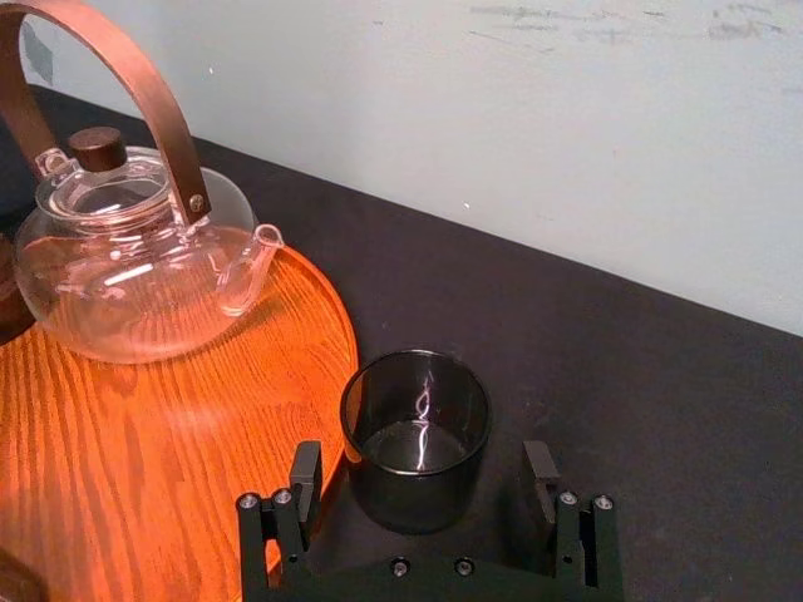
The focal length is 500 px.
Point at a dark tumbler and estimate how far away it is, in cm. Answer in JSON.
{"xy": [414, 408], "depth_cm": 26.7}
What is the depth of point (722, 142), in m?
0.290
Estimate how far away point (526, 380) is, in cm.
29.7
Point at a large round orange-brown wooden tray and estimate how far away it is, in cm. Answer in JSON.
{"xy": [129, 460], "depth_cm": 25.5}
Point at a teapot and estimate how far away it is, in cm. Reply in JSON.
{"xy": [143, 253], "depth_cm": 26.6}
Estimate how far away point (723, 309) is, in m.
0.349
